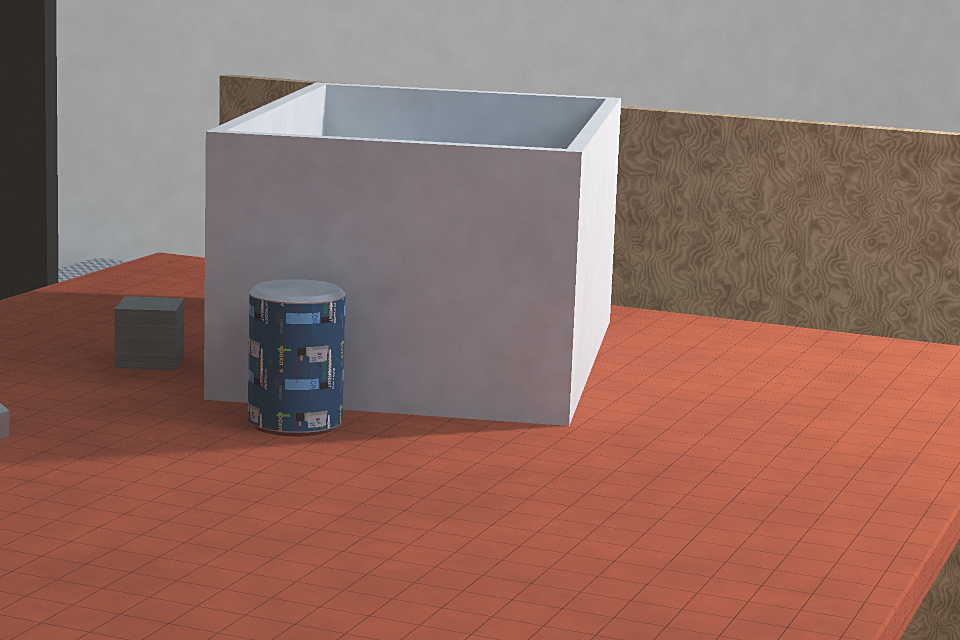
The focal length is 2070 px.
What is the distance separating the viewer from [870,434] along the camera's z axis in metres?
1.662

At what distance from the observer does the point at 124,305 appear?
1.789 meters

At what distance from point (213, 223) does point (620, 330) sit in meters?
0.496

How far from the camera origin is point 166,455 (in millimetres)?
1534

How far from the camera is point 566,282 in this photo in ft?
5.350

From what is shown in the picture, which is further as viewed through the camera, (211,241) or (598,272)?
(598,272)

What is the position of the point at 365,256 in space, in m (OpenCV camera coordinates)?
(-0.091, -0.051, 1.649)

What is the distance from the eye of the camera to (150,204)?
5.100 meters

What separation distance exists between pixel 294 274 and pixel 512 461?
0.250 metres

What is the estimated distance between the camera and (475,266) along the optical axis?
163.8 centimetres

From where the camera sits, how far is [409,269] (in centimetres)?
164.7

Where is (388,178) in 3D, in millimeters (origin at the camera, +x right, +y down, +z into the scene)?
(-72, -111, 1634)

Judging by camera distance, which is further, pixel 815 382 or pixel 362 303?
pixel 815 382

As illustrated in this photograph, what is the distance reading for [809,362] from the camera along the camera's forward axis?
1.900 metres

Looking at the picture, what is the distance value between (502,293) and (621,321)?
42.1 centimetres

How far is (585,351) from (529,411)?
0.428 ft

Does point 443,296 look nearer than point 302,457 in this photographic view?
No

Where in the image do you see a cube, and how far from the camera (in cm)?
[149, 333], 178.0 cm
